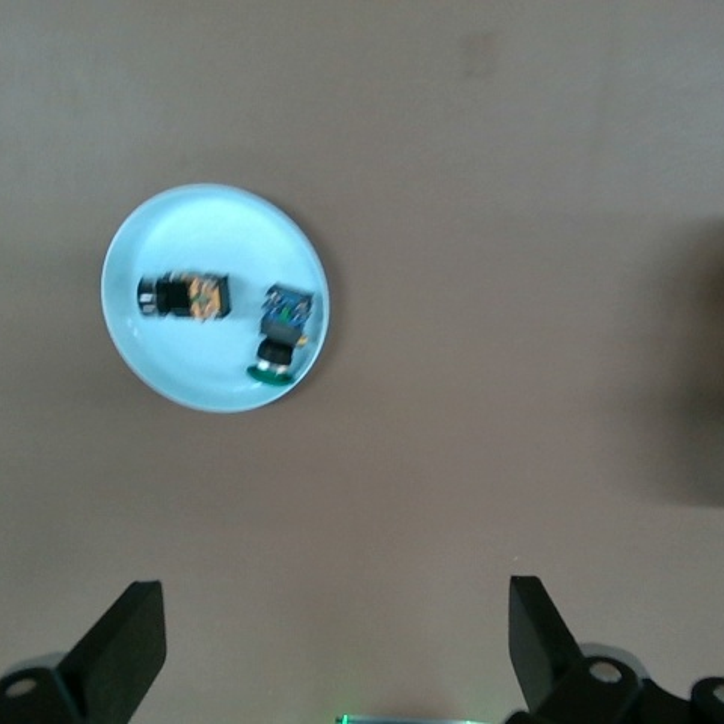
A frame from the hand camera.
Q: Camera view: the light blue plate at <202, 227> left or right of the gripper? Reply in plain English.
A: Going by the photo, left.
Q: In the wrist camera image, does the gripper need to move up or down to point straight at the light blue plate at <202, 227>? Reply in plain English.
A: Should be up.
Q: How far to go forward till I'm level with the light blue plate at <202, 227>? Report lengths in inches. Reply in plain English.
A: Still 12.4 in.
